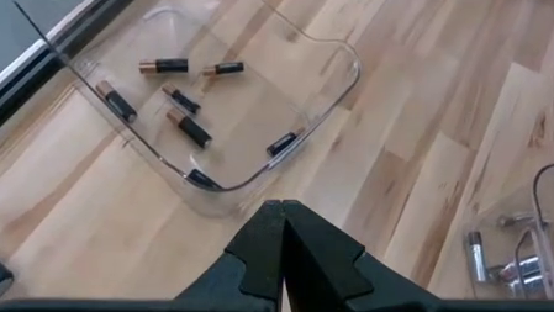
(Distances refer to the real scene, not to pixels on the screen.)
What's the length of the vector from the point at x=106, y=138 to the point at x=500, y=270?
15.0 inches.

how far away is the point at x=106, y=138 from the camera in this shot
14.6 inches.

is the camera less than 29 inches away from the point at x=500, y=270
Yes.

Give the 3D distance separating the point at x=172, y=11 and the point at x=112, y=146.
7.0 inches.

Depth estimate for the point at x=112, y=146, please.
14.5 inches.

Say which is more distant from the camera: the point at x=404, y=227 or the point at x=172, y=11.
The point at x=172, y=11.

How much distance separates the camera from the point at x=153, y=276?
12.8 inches.

